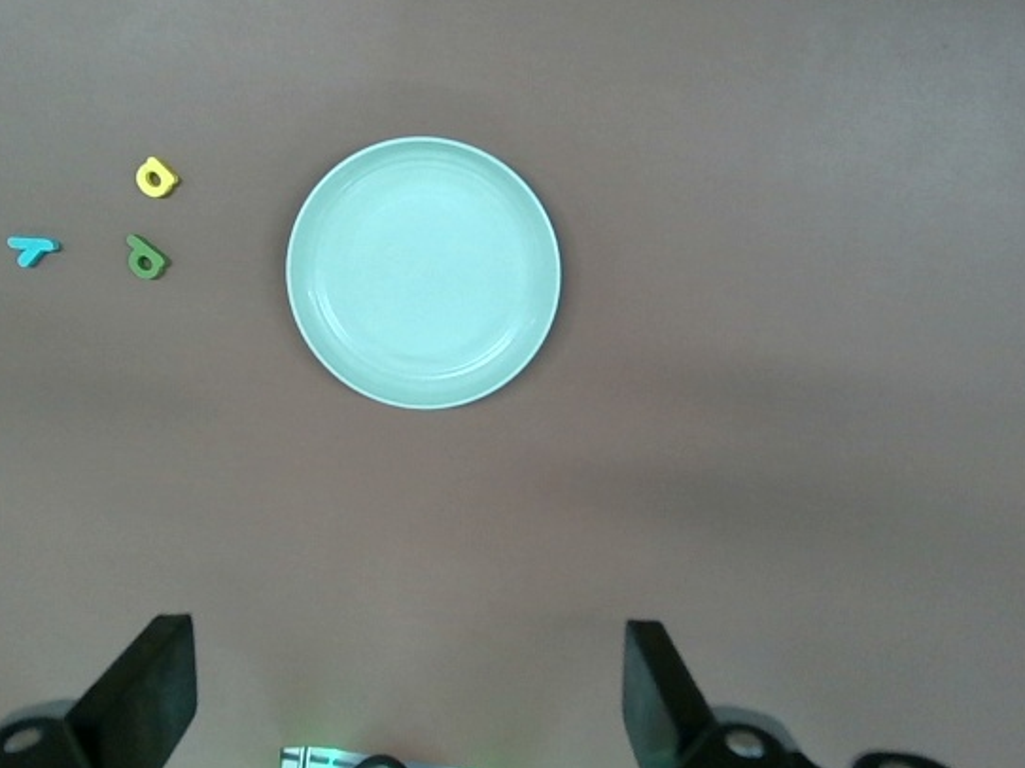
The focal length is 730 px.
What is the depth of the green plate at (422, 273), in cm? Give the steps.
Real size ≈ 20.1 cm
Opposite edges: (326, 174), (521, 370)
Size in pixels = √((521 − 326)² + (370 − 174)²) = 276 px
Distance from the camera = focal length × real size ÷ size in pixels = 730 × 20.1 ÷ 276 = 53.2 cm
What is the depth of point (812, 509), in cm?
60.5
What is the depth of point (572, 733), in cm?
67.4
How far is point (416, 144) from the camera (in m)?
0.51
